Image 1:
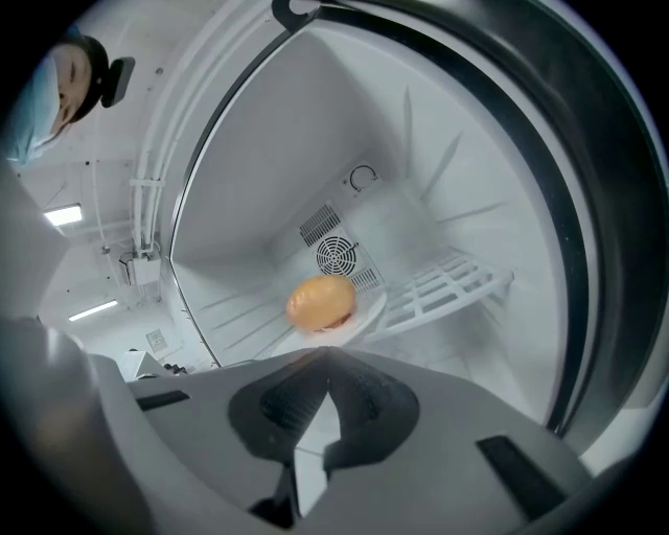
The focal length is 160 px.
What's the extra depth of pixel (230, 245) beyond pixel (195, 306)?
Around 8.3 cm
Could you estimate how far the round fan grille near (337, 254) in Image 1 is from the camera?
Around 30.1 cm
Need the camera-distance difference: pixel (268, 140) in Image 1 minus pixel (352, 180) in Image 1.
Around -11.5 cm
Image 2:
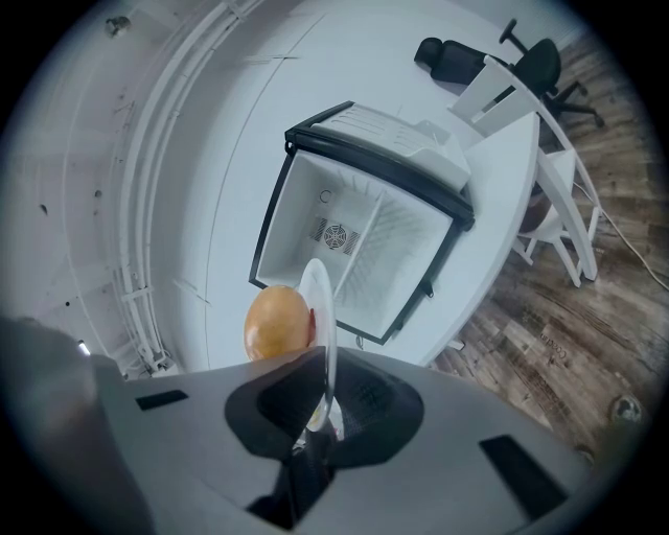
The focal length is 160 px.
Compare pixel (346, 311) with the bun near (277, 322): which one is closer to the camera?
The bun near (277, 322)
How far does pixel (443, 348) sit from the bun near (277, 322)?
Around 33.8 cm
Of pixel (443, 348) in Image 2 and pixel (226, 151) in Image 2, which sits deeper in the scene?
Pixel (226, 151) in Image 2
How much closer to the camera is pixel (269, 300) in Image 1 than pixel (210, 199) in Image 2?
78.7 cm
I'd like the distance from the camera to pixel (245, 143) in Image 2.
Around 96.2 cm
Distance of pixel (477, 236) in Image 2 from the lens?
Around 27.1 cm
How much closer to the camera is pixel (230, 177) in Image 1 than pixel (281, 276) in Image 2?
35.0 cm
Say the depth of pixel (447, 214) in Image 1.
Around 13.8 cm
